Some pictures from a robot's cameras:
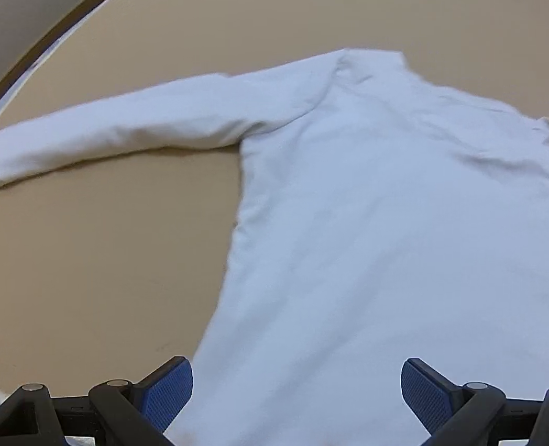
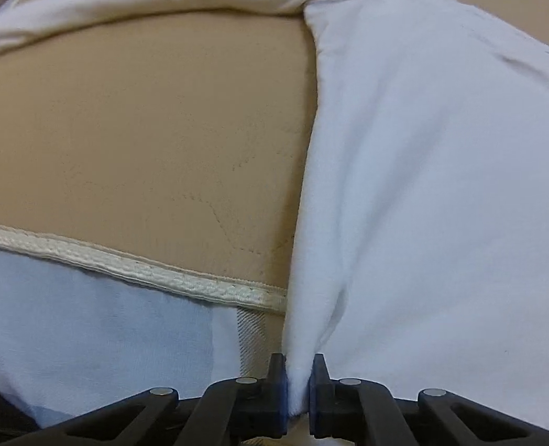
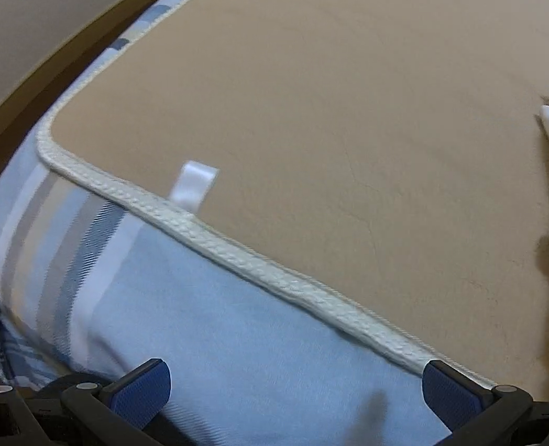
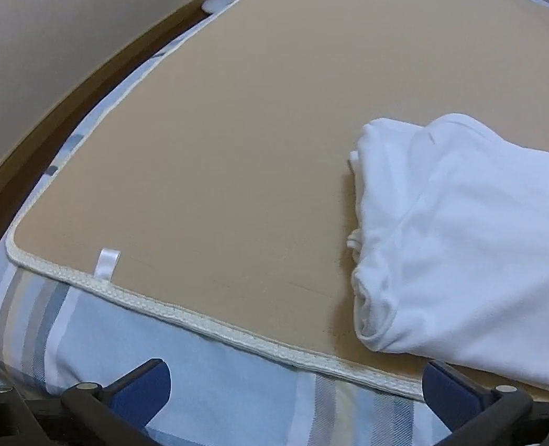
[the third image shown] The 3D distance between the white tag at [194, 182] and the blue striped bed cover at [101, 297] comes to 8.9 cm.
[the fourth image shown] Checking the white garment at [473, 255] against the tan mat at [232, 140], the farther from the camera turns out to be the tan mat.
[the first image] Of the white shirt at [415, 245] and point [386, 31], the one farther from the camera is point [386, 31].
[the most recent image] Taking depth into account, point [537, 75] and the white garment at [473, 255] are 59.8 cm apart.
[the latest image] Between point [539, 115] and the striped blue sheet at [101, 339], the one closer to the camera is the striped blue sheet at [101, 339].
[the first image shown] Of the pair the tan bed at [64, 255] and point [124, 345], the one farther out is the tan bed at [64, 255].
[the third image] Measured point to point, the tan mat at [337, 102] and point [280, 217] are 10.3 cm apart.
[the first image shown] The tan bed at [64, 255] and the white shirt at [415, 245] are 31.1 cm apart.
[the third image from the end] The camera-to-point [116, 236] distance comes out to 22.5 cm.
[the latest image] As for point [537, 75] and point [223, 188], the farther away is point [537, 75].
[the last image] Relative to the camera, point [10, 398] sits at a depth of 7.5 cm.
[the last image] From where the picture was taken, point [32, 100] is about 119.5 cm away.
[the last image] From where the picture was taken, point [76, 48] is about 131.6 cm away.
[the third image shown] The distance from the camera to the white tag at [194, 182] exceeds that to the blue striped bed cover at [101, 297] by 3.3 cm.
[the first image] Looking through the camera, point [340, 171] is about 35.3 cm away.
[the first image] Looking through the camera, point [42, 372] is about 25.7 cm away.
